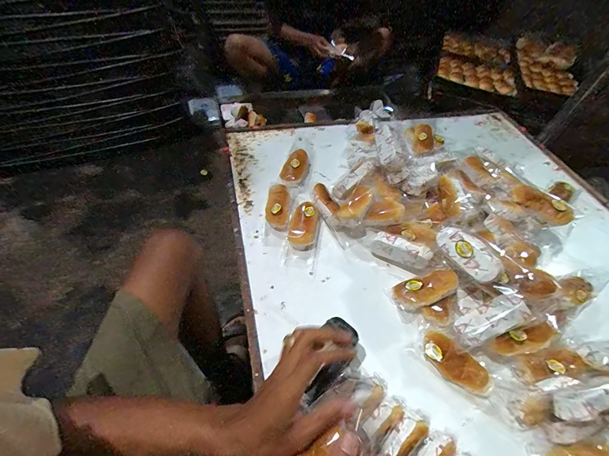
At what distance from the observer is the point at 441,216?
74.8 cm

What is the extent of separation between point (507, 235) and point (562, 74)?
1.407m

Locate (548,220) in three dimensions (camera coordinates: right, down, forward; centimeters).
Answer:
(62.3, -1.9, 73.1)

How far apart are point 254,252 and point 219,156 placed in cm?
65.9

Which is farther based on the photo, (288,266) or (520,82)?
(520,82)

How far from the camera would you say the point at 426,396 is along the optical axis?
57.3cm

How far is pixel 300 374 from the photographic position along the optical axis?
29.6cm

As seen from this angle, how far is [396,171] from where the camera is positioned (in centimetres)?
76.8

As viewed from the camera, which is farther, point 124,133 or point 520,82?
point 520,82

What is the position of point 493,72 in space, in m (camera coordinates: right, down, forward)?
(1.024, -0.841, 1.548)

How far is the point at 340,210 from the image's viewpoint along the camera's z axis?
75.0 centimetres

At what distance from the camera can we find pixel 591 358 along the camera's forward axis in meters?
0.569

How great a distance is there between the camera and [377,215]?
2.458ft

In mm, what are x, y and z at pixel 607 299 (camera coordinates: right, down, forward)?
(755, 179, 715)

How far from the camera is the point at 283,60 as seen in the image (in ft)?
4.184

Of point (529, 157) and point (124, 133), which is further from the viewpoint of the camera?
point (124, 133)

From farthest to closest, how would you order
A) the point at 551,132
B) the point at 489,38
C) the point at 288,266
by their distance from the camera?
1. the point at 489,38
2. the point at 551,132
3. the point at 288,266

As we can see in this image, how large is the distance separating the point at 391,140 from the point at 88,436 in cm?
79.8

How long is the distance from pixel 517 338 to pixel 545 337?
75mm

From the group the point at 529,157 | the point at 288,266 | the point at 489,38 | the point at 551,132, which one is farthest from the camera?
the point at 489,38

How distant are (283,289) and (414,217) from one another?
15.54 inches

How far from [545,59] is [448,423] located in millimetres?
1952

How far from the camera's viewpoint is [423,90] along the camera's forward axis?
5.426 ft
